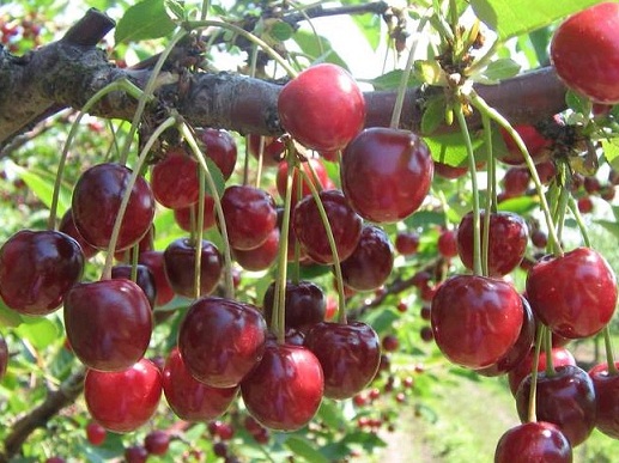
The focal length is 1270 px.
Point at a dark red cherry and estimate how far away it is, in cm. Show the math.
Pixel: (386, 174)
Edges: (374, 221), (398, 129)
Size in pixels = √((398 − 374)² + (221 − 129)²) = 95 px
True size ≈ 2.1 cm
Distance = focal length × true size / size in pixels = 1270 × 2.1 / 95 = 28.1 cm
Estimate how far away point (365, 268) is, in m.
0.360
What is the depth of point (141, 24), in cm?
36.7
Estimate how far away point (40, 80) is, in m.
0.347
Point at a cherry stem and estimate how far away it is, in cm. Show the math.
Pixel: (218, 209)
Edges: (183, 122), (234, 297)
Size in pixels = √((234 − 183)² + (297 − 122)²) = 182 px
True size ≈ 4.5 cm
Distance = focal length × true size / size in pixels = 1270 × 4.5 / 182 = 31.4 cm
